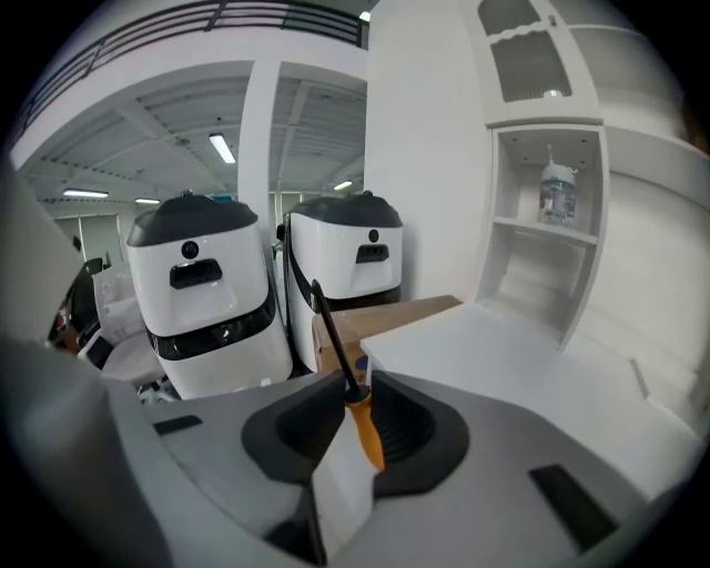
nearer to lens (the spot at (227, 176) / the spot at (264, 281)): spot at (264, 281)
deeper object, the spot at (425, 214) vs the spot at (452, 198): spot at (425, 214)
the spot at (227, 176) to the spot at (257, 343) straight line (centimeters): 540
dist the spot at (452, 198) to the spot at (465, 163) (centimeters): 16
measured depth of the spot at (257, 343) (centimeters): 61
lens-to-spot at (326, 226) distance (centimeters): 59
